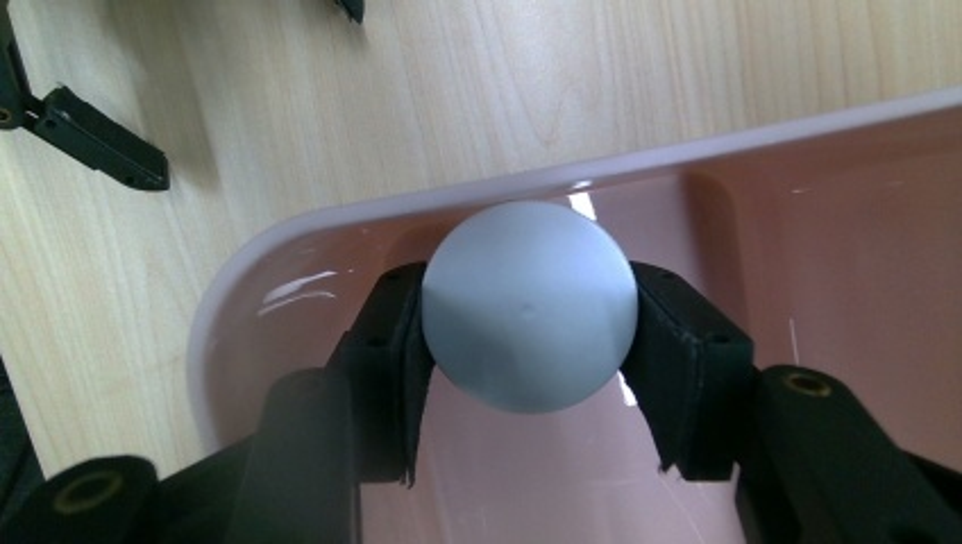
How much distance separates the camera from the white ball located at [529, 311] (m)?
0.087
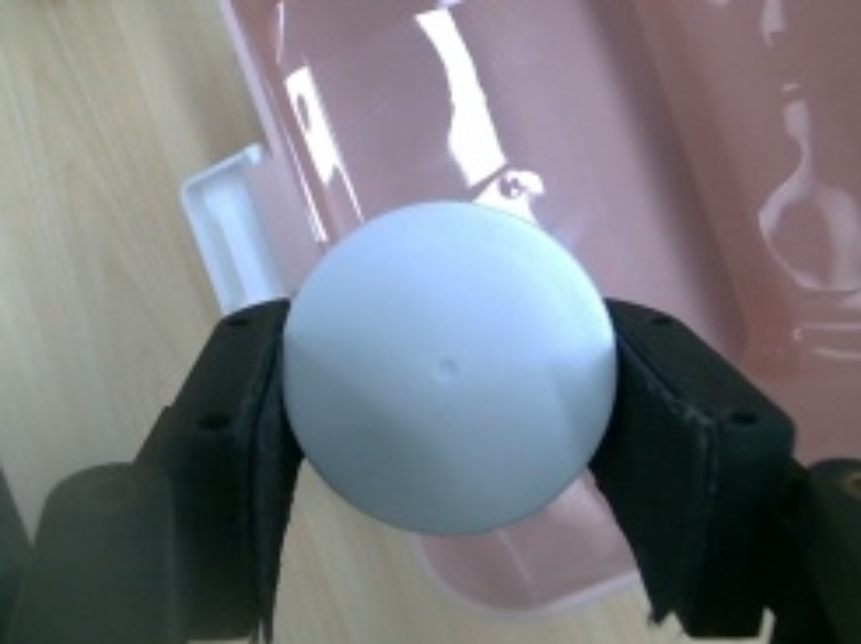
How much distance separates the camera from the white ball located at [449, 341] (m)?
0.088
